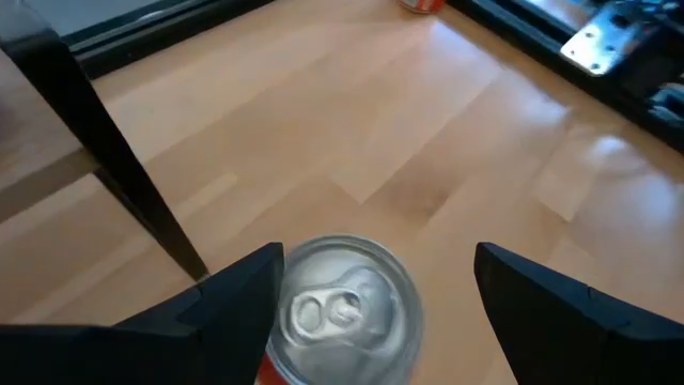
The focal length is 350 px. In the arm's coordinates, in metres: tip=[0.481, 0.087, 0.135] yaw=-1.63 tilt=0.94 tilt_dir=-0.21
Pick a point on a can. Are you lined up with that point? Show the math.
Can: at (345, 338)
Where the gripper would land if it went straight down: (367, 270)
Gap right in the image ≈ -0.008 m
Gap up in the image ≈ -0.022 m
Image right, in the arm's axes = (cos(yaw), sin(yaw)) = (cos(-1.63), sin(-1.63)) = (-0.059, -0.998)
Image up, in the arm's axes = (-sin(yaw), cos(yaw)) = (0.998, -0.059)
Move = gap right * image right + gap up * image up = -0.008 * (-0.059, -0.998) + (-0.022) * (0.998, -0.059) = (-0.021, 0.009) m
Goal = tip + move = (0.481, 0.087) + (-0.021, 0.009) = (0.460, 0.096) m
Distance to move = sqrt((-0.021)^2 + 0.009^2) = 0.023 m
Lined up (within 0.02 m)? 0.023 >= 0.02, so no
